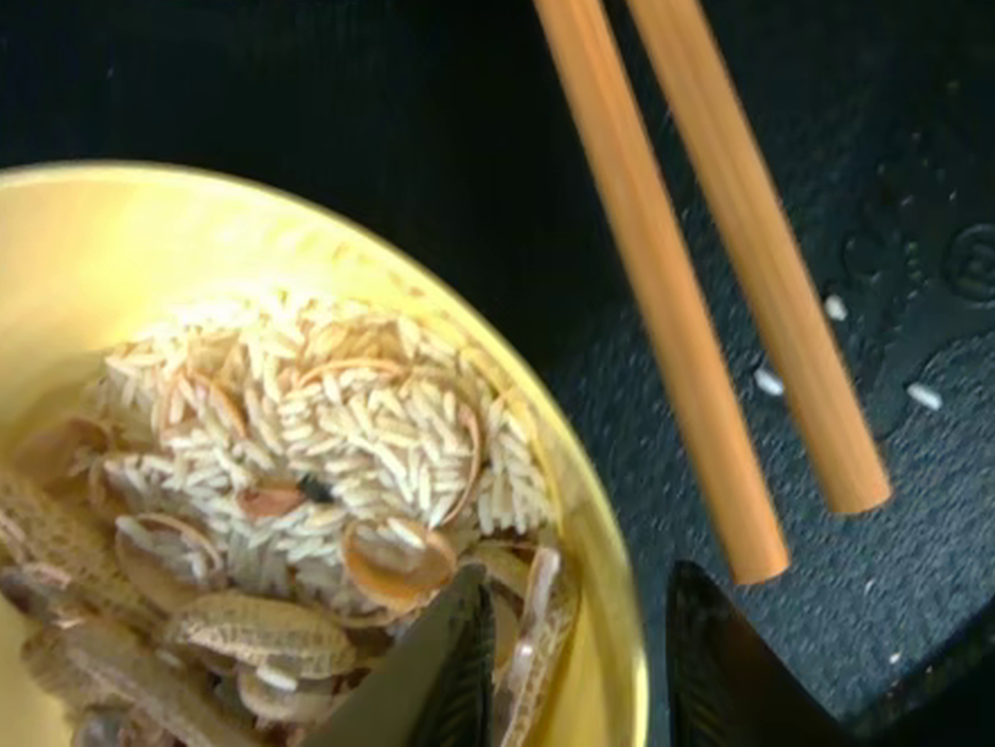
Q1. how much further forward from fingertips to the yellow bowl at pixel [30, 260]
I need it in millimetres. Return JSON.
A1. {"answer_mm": 28}

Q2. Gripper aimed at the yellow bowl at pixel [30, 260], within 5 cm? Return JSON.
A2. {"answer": false}

